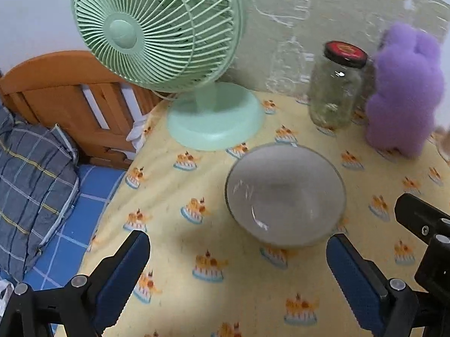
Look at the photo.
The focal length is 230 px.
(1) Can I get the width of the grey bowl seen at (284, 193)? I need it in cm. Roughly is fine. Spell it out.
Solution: thirteen centimetres
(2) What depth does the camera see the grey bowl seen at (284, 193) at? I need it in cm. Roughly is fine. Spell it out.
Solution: twenty-seven centimetres
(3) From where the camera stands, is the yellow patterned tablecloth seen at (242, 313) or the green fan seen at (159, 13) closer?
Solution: the green fan
